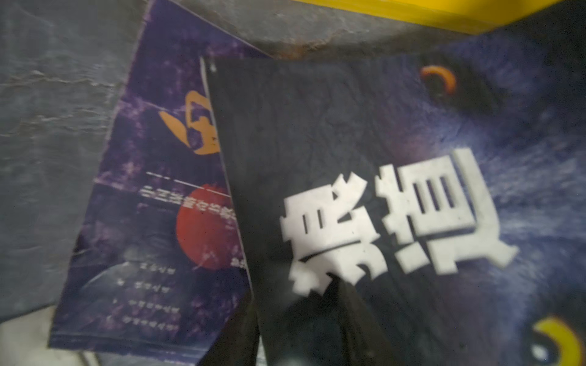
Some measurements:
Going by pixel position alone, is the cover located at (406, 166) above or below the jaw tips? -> In the photo, the cover located at (406, 166) is above the jaw tips.
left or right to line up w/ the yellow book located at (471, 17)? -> That's right.
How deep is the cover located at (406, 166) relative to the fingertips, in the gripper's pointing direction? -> 29 millimetres or so.
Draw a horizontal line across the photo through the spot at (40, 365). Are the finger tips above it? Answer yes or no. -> Yes.
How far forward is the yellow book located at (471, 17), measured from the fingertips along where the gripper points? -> 101 millimetres from the fingertips.
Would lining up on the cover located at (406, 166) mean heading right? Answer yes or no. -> yes
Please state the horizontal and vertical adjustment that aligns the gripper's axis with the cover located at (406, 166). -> Move 54 millimetres right and 49 millimetres up.
